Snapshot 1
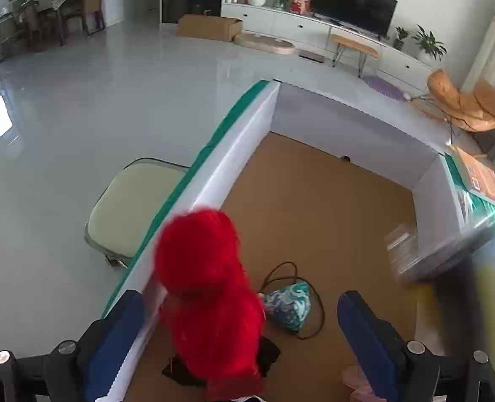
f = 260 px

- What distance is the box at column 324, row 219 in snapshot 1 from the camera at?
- 323 millimetres.
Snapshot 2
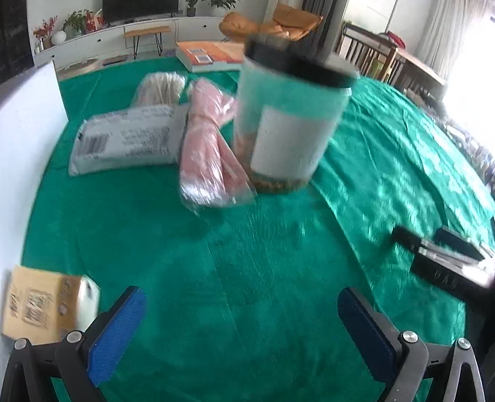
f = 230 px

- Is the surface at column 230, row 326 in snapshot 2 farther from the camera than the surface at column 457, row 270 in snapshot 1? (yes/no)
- No.
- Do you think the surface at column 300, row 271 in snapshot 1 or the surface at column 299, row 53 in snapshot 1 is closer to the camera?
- The surface at column 300, row 271 in snapshot 1.
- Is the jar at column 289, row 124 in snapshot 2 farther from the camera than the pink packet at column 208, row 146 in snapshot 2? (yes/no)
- No.
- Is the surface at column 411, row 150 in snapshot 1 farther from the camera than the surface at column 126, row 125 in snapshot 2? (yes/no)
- Yes.
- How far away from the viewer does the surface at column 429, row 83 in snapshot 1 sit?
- 1595 millimetres.
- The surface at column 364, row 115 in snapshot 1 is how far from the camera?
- 361 millimetres.
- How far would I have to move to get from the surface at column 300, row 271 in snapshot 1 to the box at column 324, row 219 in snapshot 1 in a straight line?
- 84 millimetres.
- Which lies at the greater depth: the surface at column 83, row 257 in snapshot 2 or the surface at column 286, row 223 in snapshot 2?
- The surface at column 286, row 223 in snapshot 2.
